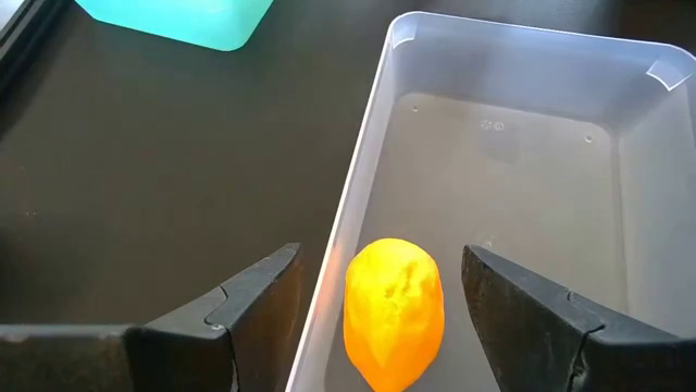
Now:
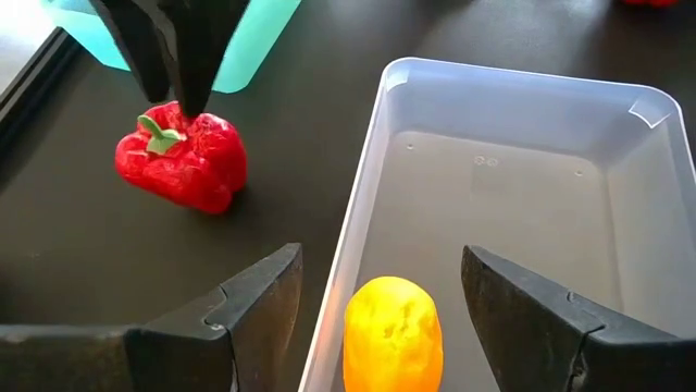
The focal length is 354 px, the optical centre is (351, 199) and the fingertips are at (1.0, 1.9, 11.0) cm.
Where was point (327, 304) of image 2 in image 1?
[328, 264]
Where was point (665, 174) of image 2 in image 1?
[680, 139]
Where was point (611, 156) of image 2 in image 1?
[624, 121]
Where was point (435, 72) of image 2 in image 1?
[444, 28]
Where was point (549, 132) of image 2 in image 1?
[561, 96]
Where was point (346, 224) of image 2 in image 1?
[346, 190]
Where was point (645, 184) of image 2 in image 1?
[658, 150]
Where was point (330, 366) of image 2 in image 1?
[330, 324]
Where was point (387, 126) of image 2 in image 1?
[392, 87]
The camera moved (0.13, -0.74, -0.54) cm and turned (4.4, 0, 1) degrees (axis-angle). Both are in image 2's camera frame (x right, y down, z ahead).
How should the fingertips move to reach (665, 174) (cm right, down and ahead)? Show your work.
Match in image 1: (680, 139)
Lens distortion: small
With the camera's turn undone = (680, 139) rotated by (-4.4, 0, -1) degrees = (676, 161)
Shift in y = 161 − 174 = -13 px
Pixels from centre = 161 − 199 = -38 px
Depth = (focal length × move down − pixels from centre × move ahead) / shift = (354 × (-0.74) − (-38) × (-0.54)) / (-13) = (-261.96 − 20.52) / (-13) = -282.48 / (-13) = 21.7 cm
Right of the camera ≈ 19.5 cm
Down from the camera ≈ -1.6 cm
From the fingertips = (right, down, depth) − fingertips = (19.5, -1.6, 21.7) − (1.0, 1.9, 11.0) = (18.5, -3.5, 10.7) cm
Would the fingertips close on that exact spot? no
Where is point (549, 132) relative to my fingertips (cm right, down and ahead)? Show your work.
Match in image 1: (561, 96)
Lens distortion: small
With the camera's turn undone = (561, 96) rotated by (-4.4, 0, -1) degrees = (555, 121)
Shift in y = 121 − 132 = -11 px
Pixels from centre = 121 − 199 = -78 px
Depth = (focal length × move down − pixels from centre × move ahead) / shift = (354 × (-0.74) − (-78) × (-0.54)) / (-11) = (-261.96 − 42.12) / (-11) = -304.08 / (-11) = 27.6 cm
Right of the camera ≈ 15.6 cm
Down from the camera ≈ -5.3 cm
From the fingertips = (right, down, depth) − fingertips = (15.6, -5.3, 27.6) − (1.0, 1.9, 11.0) = (14.6, -7.2, 16.6) cm
Would the fingertips close on that exact spot? no
